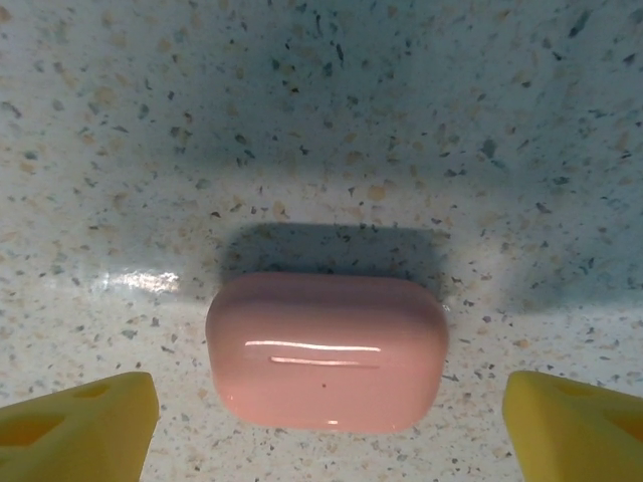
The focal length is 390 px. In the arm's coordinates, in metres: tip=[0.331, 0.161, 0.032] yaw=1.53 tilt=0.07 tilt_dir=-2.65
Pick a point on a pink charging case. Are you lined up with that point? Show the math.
Pink charging case: pixel (329, 351)
Going straight down, the gripper lands at: (328, 388)
Offset right in the image ≈ 0.001 m
Offset up in the image ≈ 0.011 m
Image right, in the arm's axes = (cos(yaw), sin(yaw)) = (cos(1.53), sin(1.53)) = (0.041, 0.999)
Image up, in the arm's axes = (-sin(yaw), cos(yaw)) = (-0.999, 0.041)
Move = offset right · image right + offset up · image up = 0.001 · (0.041, 0.999) + 0.011 · (-0.999, 0.041) = (-0.011, 0.001) m
New position = tip + move = (0.331, 0.161) + (-0.011, 0.001) = (0.320, 0.162) m
Length of the move = √((-0.011)² + 0.001²) = 0.011 m
Lined up (within 0.02 m)? 0.011 < 0.02, so yes
